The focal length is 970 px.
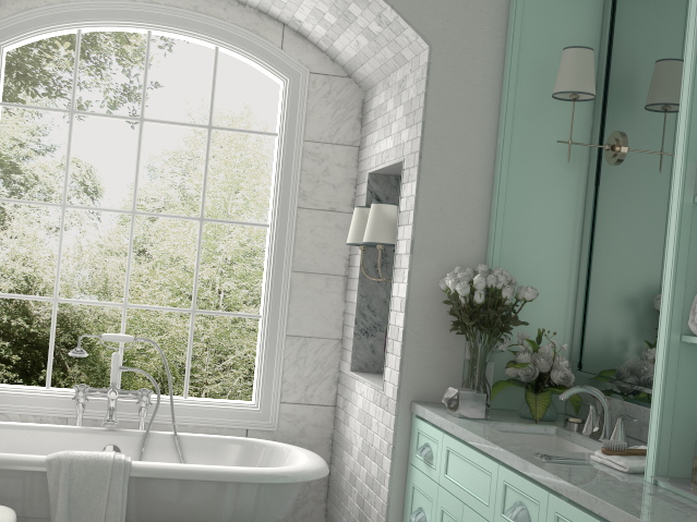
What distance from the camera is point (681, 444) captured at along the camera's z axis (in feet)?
9.72

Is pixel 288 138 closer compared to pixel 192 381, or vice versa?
pixel 288 138

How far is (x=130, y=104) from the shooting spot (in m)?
10.3

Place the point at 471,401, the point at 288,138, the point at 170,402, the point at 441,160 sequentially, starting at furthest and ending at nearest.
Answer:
1. the point at 288,138
2. the point at 170,402
3. the point at 441,160
4. the point at 471,401

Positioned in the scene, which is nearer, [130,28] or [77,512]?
[77,512]

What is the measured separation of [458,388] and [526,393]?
0.28 meters

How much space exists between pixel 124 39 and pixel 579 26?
6.82 metres

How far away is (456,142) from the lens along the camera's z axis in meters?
4.43

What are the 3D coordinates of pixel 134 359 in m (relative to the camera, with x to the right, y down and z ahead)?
(-2.31, 1.06, 10.28)

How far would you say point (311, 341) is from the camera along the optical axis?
217 inches

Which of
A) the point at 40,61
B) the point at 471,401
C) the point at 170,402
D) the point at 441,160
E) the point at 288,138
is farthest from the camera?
the point at 40,61

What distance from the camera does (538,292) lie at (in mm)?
4463

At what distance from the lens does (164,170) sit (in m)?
10.3

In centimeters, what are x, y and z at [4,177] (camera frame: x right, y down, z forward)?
(-362, -89, 997)

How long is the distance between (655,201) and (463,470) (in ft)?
4.32

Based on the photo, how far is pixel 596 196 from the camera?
4.44m

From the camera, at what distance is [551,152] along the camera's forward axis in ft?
14.7

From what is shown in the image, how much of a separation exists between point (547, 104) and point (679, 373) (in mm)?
1834

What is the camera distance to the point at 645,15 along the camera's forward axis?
13.7 feet

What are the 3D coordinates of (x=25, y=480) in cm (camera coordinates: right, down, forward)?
(-143, 97, 417)

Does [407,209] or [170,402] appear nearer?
[407,209]

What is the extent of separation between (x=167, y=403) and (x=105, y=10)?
220 cm

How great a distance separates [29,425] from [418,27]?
110 inches
